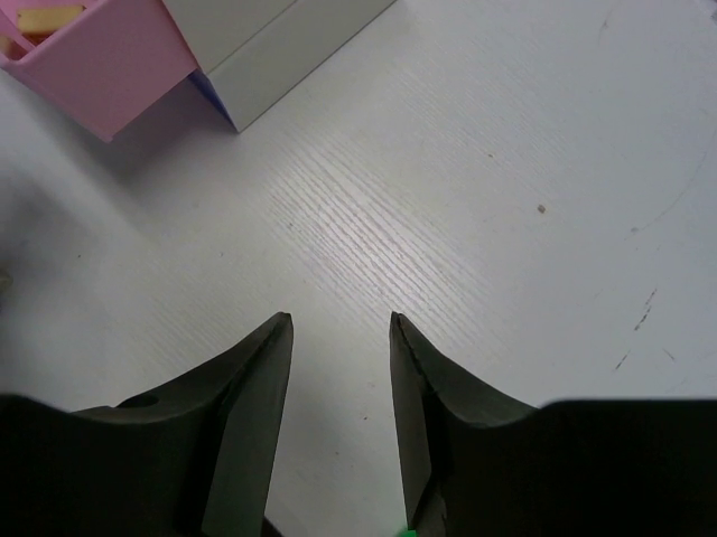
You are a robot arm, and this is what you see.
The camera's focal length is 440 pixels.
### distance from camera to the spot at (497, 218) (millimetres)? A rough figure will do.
329

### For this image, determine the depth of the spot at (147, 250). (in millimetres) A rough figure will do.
313

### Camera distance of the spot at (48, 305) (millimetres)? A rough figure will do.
306

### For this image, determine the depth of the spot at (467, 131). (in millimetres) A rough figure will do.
334

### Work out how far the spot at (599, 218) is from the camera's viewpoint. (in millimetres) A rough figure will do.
333

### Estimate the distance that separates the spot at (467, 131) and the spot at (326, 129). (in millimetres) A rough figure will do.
108

